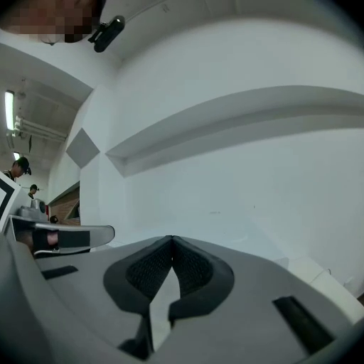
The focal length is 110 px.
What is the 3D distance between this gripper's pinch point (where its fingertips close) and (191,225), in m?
0.43

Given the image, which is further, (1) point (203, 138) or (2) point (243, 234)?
(1) point (203, 138)

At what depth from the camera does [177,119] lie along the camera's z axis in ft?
1.52

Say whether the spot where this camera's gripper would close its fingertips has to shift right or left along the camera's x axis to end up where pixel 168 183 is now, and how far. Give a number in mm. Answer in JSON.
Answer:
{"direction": "left", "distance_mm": 62}

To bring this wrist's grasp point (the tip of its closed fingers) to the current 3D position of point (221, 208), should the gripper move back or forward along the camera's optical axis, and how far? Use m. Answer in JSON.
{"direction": "forward", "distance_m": 0.356}

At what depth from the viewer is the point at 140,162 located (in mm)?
677

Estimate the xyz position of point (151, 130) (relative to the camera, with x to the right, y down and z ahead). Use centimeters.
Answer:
(-15.7, -26.3, 50.8)

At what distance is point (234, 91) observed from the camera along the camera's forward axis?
33.0 cm

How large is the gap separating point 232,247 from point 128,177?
74.4 centimetres

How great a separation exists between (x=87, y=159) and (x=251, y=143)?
1067 millimetres

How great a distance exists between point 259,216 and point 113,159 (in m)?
0.91

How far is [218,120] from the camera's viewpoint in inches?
19.90

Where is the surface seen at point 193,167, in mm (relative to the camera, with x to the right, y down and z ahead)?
(56, -74, 538)

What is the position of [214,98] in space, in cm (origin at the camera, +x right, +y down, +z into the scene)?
(13.3, -33.4, 36.0)

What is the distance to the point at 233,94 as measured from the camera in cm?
34.1

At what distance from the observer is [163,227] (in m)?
0.55

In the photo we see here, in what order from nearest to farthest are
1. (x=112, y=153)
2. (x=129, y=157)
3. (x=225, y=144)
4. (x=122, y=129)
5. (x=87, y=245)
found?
(x=87, y=245) → (x=225, y=144) → (x=122, y=129) → (x=112, y=153) → (x=129, y=157)

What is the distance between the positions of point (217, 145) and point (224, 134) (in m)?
0.07

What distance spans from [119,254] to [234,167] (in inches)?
20.05

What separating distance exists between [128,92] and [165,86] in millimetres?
368

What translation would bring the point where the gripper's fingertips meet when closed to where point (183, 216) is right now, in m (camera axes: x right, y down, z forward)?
(0.023, 0.119, 0.415)

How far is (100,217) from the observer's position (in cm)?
50.5

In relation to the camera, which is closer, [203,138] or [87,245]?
[87,245]

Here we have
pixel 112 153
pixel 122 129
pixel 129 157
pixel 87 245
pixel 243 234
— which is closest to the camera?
pixel 87 245

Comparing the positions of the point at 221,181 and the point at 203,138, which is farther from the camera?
the point at 203,138

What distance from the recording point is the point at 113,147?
0.57 metres

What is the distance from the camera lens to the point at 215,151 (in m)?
0.51
